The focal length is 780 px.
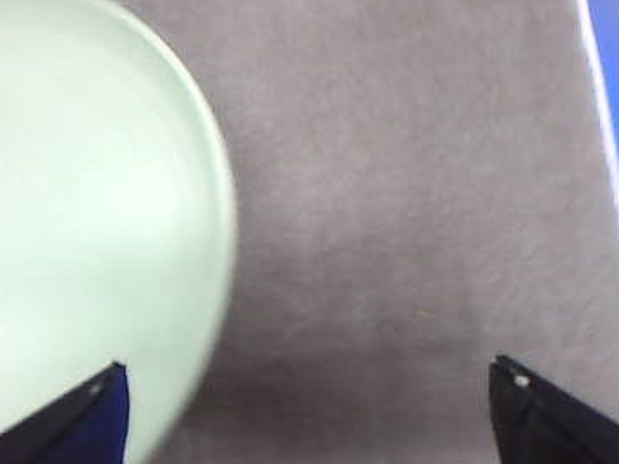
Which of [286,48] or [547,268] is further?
[286,48]

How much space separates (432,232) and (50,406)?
0.242 meters

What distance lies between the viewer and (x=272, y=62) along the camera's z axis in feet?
1.256

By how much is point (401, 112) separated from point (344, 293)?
85mm

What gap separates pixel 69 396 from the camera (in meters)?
0.116

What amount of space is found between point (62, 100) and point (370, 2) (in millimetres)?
159

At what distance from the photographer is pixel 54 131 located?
0.906ft

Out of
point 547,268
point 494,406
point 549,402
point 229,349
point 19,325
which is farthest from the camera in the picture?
point 229,349

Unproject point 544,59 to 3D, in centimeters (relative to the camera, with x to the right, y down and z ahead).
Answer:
(9.8, -7.2, 32.6)

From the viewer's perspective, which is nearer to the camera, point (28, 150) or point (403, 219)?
point (28, 150)

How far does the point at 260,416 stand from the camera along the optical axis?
357mm

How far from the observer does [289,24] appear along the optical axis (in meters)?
0.382

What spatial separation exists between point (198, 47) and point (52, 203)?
157 mm

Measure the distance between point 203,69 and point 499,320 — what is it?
19.5 cm

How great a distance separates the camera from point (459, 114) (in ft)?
1.111

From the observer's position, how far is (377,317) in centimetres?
34.0

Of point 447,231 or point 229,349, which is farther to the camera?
point 229,349

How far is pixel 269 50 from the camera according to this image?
0.385 meters

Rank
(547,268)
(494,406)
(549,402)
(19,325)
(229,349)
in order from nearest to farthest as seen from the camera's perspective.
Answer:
(549,402), (494,406), (19,325), (547,268), (229,349)

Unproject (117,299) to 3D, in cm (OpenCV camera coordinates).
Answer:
(-6.5, 2.3, 26.7)

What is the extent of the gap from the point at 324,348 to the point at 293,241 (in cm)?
5.2

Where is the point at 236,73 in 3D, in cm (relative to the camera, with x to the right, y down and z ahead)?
(-3.7, -8.0, 39.1)

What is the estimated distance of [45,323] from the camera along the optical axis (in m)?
0.271
